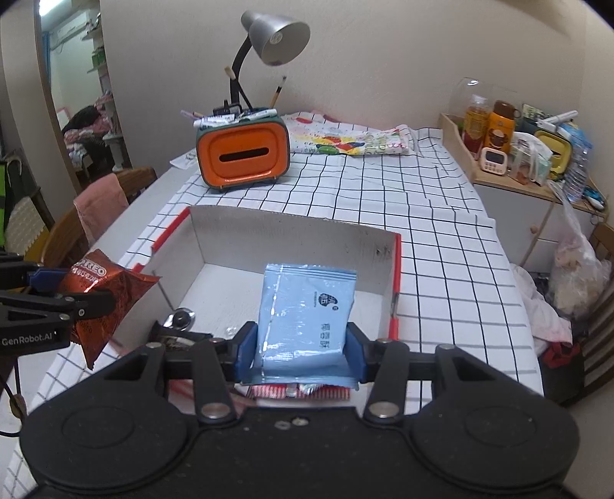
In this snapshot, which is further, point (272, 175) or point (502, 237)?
point (502, 237)

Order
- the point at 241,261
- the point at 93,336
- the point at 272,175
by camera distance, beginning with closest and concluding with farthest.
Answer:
the point at 93,336 < the point at 241,261 < the point at 272,175

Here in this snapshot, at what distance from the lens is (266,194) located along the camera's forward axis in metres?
0.583

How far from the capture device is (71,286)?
0.165 metres

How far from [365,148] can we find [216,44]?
0.627 m

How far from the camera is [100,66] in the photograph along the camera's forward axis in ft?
6.042

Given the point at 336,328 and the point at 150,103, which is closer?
the point at 336,328

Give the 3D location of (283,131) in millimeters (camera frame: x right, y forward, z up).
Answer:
(-36, 534, 260)

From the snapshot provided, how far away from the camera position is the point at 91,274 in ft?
0.582

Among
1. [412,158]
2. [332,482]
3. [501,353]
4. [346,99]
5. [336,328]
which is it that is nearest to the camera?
[332,482]

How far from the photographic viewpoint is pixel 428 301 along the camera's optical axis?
37.2 cm

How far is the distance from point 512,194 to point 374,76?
0.547 metres

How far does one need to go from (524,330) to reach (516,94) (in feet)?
2.758

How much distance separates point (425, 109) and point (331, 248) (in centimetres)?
73.5

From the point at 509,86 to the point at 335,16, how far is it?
2.013 ft

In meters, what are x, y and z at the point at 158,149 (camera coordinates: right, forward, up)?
(-0.609, 1.038, 0.472)

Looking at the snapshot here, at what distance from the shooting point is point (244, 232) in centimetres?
37.4

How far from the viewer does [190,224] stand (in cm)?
37.7

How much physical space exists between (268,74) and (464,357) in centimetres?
100.0

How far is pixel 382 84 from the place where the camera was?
2.501 feet

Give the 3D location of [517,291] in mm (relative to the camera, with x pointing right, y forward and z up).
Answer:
(352, 368, -49)

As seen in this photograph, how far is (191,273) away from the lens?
0.402 m
